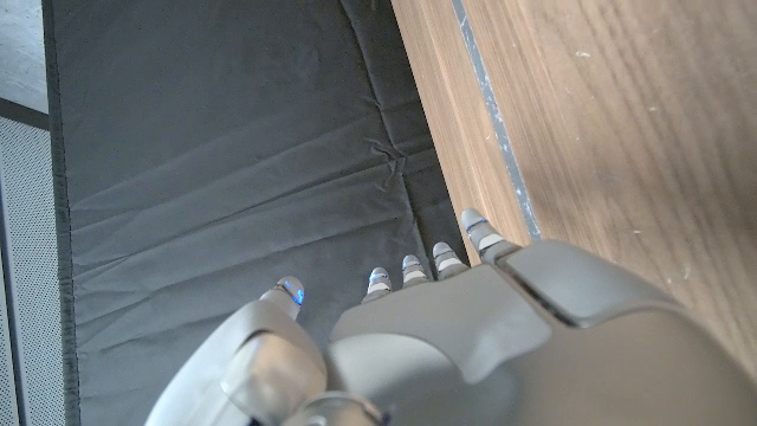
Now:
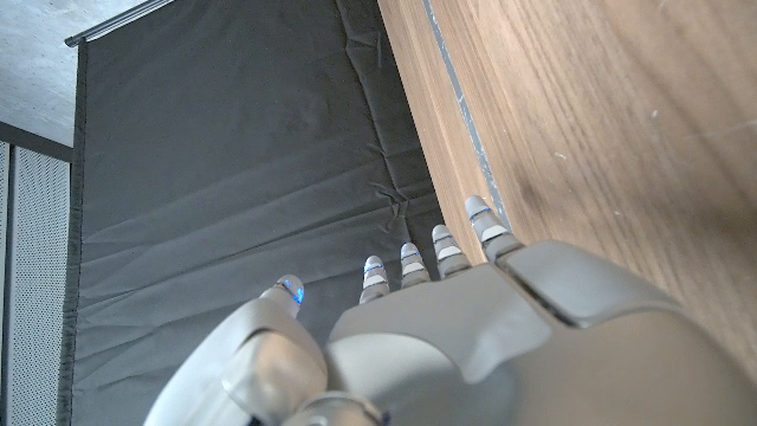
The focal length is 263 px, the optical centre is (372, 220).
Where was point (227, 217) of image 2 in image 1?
[217, 179]
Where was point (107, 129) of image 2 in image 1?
[82, 89]
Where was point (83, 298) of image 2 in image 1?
[77, 266]
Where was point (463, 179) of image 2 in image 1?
[463, 121]
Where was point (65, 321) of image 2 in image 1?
[62, 288]
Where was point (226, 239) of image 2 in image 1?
[217, 202]
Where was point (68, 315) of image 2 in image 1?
[63, 282]
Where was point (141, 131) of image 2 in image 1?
[119, 90]
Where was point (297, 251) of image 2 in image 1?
[291, 212]
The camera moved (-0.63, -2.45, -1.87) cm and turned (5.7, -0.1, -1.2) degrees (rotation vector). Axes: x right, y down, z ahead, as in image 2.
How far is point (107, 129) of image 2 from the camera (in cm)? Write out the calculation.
Match in image 1: (82, 89)
Lens distortion: small, but non-square pixels can throw off triangulation
Depth ≈ 68.5 cm
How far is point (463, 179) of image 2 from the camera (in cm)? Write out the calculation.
Match in image 1: (463, 121)
Lens distortion: small, but non-square pixels can throw off triangulation
Depth ≈ 33.0 cm
